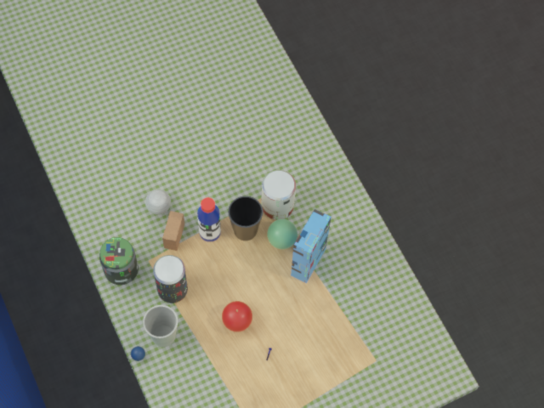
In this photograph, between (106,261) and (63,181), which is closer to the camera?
(106,261)

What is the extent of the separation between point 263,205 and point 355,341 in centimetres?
36.2

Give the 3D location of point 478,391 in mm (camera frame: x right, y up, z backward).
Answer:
(597, -540, -3036)

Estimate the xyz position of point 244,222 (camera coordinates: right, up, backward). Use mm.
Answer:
(-62, -41, -2362)

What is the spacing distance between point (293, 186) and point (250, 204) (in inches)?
4.12

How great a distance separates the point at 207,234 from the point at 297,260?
217 millimetres

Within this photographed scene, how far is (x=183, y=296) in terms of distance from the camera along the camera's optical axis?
7.434 feet

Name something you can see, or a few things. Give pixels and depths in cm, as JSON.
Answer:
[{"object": "ball", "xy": [158, 201], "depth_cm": 232.5}]

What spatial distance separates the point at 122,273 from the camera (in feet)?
7.325

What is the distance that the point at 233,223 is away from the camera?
2264 millimetres

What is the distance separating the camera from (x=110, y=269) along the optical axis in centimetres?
222.1

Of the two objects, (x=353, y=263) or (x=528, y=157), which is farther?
(x=528, y=157)

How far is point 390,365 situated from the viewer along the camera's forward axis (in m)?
2.231

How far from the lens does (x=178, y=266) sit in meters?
2.186

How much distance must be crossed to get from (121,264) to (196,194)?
280mm

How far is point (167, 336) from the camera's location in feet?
7.058

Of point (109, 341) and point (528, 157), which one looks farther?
point (528, 157)

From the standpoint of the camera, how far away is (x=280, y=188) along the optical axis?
2.282 metres
